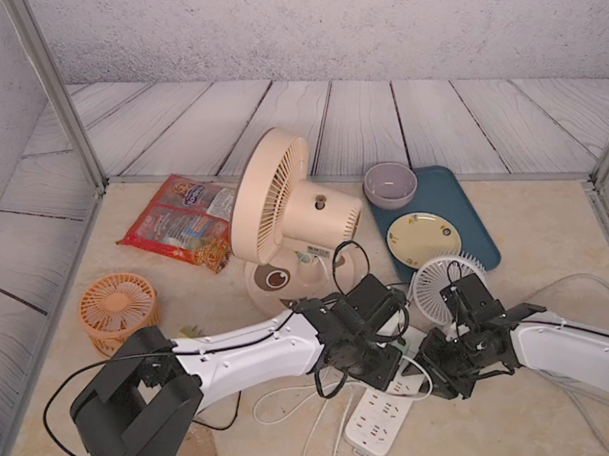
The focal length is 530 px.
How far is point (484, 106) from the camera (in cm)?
112.8
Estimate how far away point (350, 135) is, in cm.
118.8
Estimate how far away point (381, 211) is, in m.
1.144
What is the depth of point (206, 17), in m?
0.980
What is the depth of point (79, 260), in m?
1.139
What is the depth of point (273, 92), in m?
1.098
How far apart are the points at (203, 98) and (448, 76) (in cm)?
50.8
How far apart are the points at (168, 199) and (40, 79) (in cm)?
34.0
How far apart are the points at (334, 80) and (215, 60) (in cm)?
23.9
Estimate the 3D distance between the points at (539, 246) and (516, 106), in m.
0.302
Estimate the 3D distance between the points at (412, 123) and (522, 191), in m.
0.306
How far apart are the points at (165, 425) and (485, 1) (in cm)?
87.0
